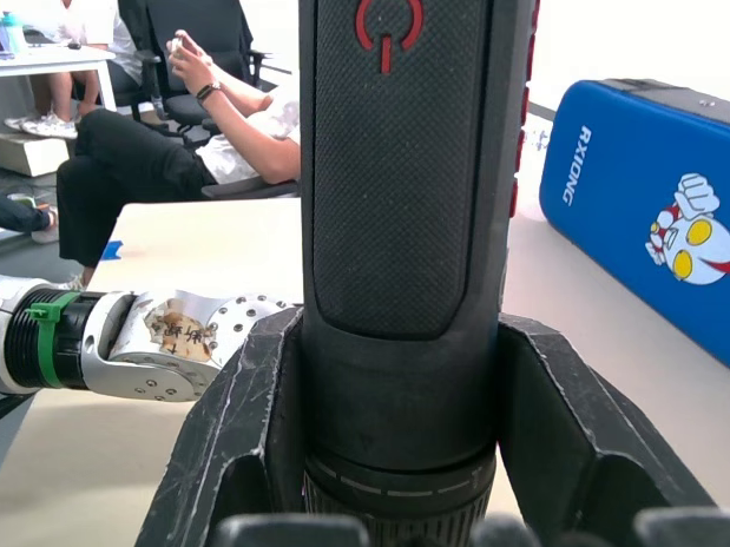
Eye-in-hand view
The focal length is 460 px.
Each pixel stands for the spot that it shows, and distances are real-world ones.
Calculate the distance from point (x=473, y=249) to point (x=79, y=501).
Around 32.8 cm

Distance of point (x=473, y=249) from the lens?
Around 6.7 cm

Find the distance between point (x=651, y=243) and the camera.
Around 48.4 cm

